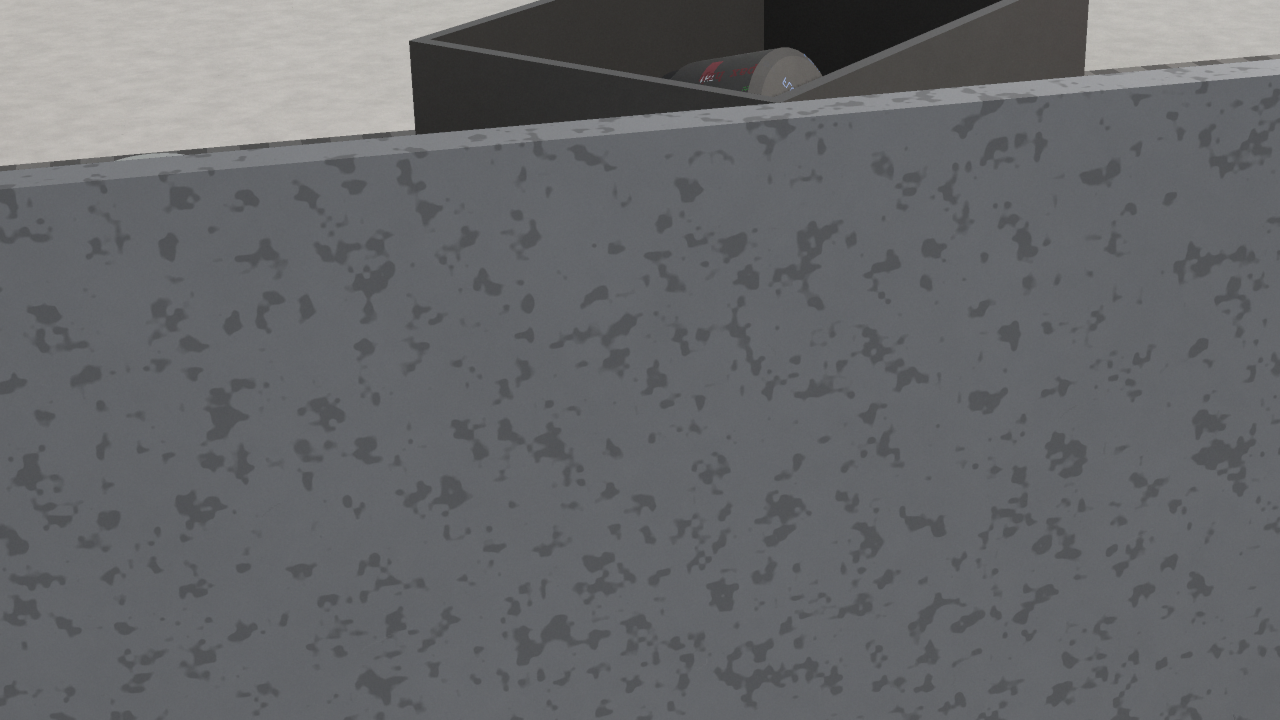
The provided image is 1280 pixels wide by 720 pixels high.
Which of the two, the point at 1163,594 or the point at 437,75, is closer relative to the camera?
the point at 1163,594

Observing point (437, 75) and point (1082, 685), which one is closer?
point (1082, 685)

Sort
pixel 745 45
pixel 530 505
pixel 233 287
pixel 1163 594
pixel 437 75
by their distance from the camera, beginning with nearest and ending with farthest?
pixel 233 287 → pixel 530 505 → pixel 1163 594 → pixel 437 75 → pixel 745 45

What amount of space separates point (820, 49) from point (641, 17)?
0.547 feet

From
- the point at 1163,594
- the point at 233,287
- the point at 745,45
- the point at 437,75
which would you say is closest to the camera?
the point at 233,287

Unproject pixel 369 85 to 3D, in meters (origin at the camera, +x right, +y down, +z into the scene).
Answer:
(-0.574, -0.582, 4.262)

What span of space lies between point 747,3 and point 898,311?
0.78 m

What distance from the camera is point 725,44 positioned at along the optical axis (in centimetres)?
144.9

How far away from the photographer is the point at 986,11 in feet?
4.01

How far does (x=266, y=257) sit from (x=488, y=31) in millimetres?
596

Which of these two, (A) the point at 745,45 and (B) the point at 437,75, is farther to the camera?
(A) the point at 745,45

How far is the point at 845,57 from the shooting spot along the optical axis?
4.764 feet

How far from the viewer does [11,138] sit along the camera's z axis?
3958mm

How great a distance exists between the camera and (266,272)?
0.67 meters

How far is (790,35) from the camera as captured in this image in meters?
1.47

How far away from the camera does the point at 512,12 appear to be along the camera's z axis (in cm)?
125.1

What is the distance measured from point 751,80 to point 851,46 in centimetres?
21.5

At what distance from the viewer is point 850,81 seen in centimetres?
110.2

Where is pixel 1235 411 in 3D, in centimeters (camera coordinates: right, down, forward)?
(22.9, 2.0, 77.4)

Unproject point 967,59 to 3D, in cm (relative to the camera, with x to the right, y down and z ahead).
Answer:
(19.7, -18.1, 121.0)

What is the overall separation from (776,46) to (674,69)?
11.5 centimetres

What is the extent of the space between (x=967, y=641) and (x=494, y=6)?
427.1 centimetres

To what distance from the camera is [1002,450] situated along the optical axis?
29.80 inches
